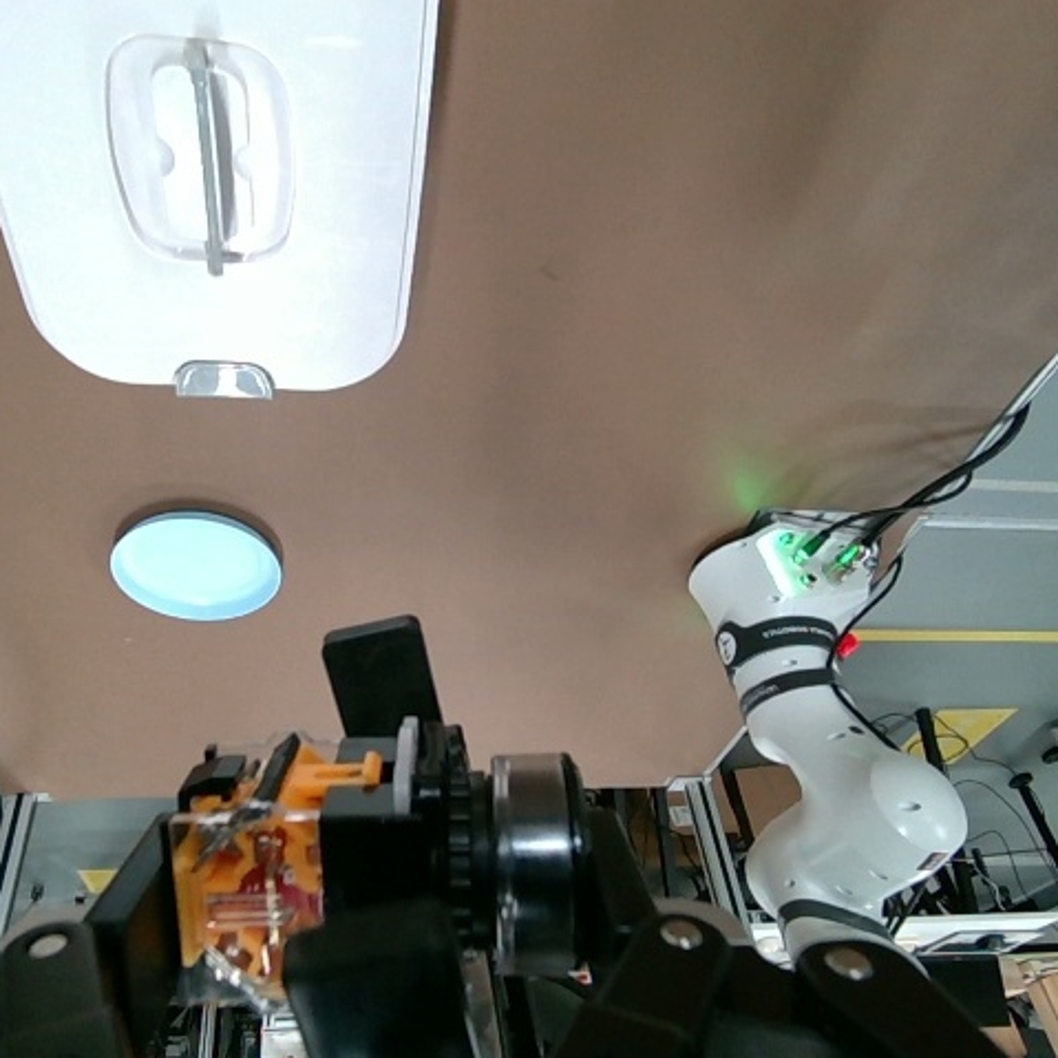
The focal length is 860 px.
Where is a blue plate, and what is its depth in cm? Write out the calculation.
Pixel: (197, 562)
Edge pixels: (111, 566), (281, 566)
Size in the image = 281 - 111 = 170 px
Actual size: about 18.9 cm
Depth = focal length * actual size / size in the image = 860 * 18.9 / 170 = 95.6 cm
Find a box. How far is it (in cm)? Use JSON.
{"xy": [197, 173], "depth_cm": 47.4}
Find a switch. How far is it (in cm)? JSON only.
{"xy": [263, 858], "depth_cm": 13.1}
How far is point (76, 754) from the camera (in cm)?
131.1
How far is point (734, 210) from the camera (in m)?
0.683
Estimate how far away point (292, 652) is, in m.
1.134
